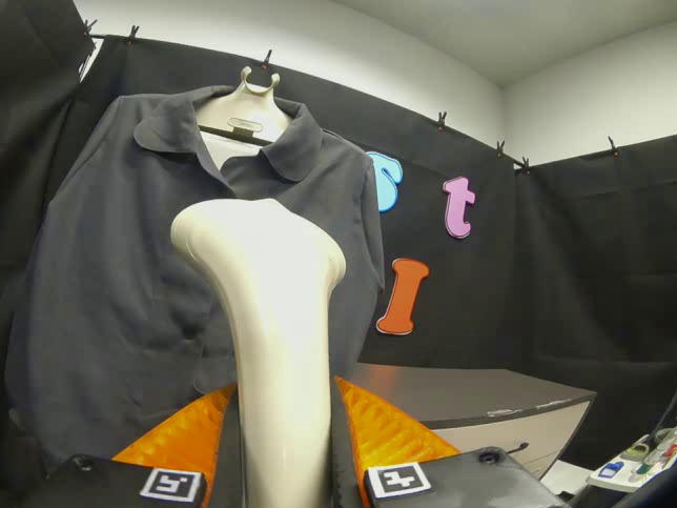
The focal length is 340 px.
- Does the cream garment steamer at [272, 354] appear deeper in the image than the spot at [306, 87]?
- no
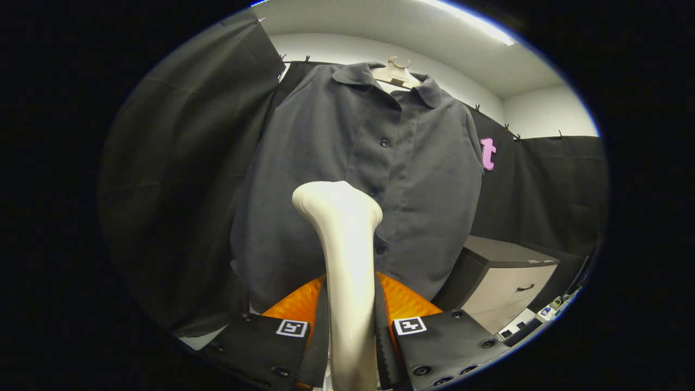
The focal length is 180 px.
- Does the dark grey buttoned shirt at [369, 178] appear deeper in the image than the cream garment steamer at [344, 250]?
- yes
